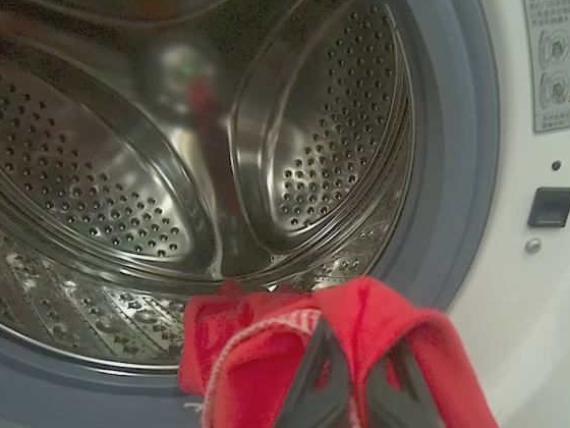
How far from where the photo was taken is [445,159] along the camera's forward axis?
229 mm

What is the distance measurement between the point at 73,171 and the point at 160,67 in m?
0.156

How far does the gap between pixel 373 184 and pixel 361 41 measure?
0.144 meters

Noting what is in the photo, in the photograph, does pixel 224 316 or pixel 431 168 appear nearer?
pixel 431 168

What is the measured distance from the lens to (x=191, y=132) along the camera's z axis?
23.10 inches

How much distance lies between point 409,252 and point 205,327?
14.7 centimetres

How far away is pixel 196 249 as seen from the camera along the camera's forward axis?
2.088ft

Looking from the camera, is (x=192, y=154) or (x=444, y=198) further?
(x=192, y=154)

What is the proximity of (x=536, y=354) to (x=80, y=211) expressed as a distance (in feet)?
1.727

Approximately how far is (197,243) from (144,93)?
180 mm

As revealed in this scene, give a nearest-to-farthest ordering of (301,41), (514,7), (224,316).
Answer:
(514,7) < (224,316) < (301,41)

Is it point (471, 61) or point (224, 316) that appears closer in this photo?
point (471, 61)

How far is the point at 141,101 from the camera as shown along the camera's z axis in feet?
1.883

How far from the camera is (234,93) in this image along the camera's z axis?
568mm

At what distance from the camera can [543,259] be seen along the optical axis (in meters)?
0.258

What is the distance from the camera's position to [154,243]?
2.078 ft

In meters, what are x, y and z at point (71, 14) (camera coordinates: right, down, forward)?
(-0.204, -0.191, 0.537)

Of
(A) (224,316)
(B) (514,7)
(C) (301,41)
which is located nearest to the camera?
(B) (514,7)

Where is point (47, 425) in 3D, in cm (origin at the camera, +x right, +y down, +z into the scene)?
(-13.0, 11.7, 27.6)

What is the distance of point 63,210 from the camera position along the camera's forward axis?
618mm

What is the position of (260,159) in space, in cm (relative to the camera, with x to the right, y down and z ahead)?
(-2.6, -6.0, 59.3)

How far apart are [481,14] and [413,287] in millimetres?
134

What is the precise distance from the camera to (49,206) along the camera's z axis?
2.024 feet
